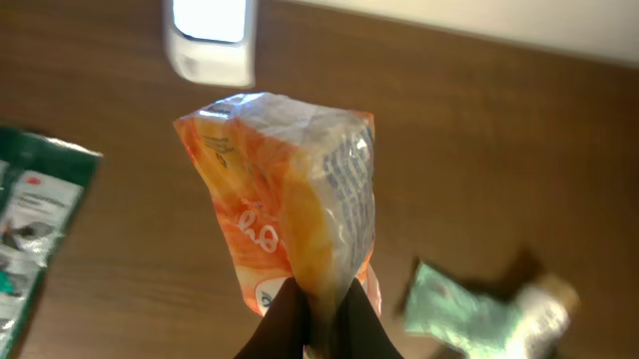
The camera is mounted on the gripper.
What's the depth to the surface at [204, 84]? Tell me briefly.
The depth of the surface at [204, 84] is 16.6 inches.

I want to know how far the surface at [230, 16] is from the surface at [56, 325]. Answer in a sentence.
The distance separating the surface at [230, 16] and the surface at [56, 325] is roughly 15.8 inches.

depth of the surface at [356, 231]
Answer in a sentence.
Measured from the camera, the surface at [356, 231] is 3.3 inches away.

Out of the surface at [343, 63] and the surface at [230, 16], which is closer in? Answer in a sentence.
Between the surface at [343, 63] and the surface at [230, 16], the one that comes first in depth is the surface at [230, 16].

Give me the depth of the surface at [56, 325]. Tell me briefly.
The depth at the surface at [56, 325] is 14.3 inches.

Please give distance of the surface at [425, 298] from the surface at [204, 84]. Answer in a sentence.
The segment joining the surface at [425, 298] and the surface at [204, 84] has a length of 15.4 inches.

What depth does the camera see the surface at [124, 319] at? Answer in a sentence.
The camera sees the surface at [124, 319] at a depth of 14.6 inches.

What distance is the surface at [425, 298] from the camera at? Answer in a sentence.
Seen from the camera, the surface at [425, 298] lies at a depth of 15.5 inches.

